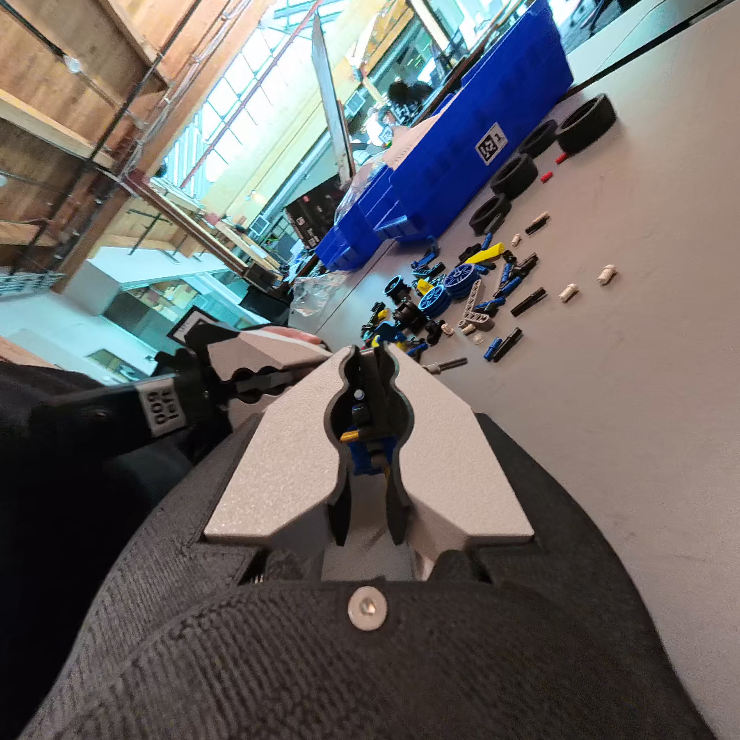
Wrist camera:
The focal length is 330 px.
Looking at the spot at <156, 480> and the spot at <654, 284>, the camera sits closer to the spot at <654, 284>.
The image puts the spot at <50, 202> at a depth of 3.93 m.
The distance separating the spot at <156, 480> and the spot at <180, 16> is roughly 5.74 m.
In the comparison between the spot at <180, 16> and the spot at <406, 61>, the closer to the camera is the spot at <180, 16>.
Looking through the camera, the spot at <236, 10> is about 3.90 m away.
